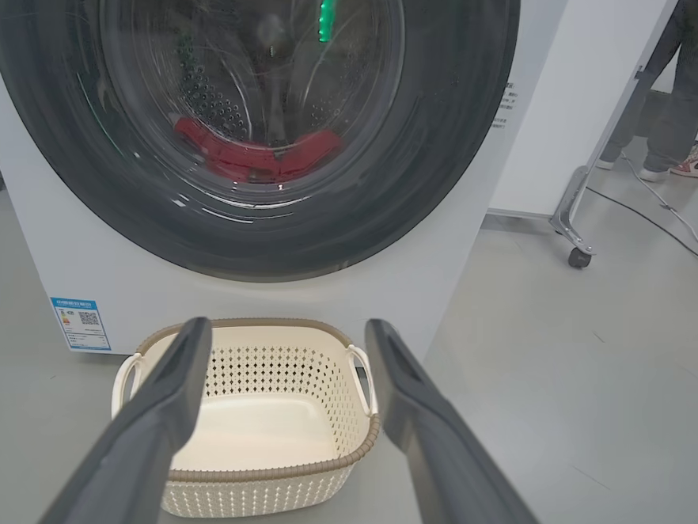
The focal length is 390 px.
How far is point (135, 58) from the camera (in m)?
0.389
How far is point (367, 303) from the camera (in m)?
0.553
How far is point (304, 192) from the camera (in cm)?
46.4
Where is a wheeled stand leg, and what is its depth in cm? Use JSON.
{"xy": [560, 220], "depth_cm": 110.1}
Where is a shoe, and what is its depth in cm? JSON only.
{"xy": [697, 165], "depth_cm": 182.8}
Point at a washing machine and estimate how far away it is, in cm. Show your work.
Pixel: (251, 135)
Endpoints: (2, 170), (500, 170)
Apparent size = 500 - 2 = 498 px
True size ≈ 56.6 cm
Distance = focal length · true size / apparent size = 390 · 56.6 / 498 = 44.3 cm
